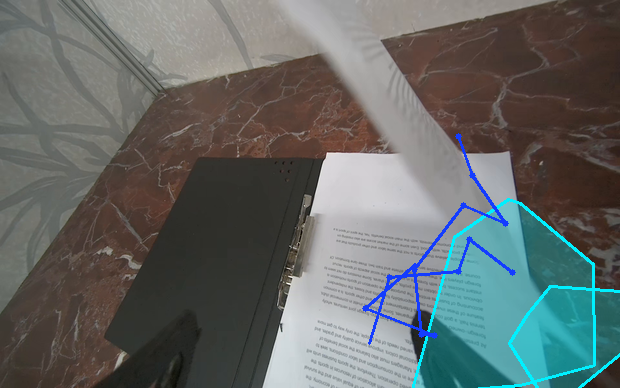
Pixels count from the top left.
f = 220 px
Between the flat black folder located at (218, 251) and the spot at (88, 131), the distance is 24 inches.
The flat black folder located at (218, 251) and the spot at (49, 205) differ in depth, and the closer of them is the flat black folder located at (218, 251).
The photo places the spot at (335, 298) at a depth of 9 inches.
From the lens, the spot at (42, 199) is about 21 inches away.
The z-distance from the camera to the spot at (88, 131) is 24 inches.
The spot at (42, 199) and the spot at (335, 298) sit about 30 inches from each other.
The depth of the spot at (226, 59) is 23 inches.
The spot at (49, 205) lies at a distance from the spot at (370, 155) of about 31 inches.
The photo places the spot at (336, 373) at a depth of 8 inches.
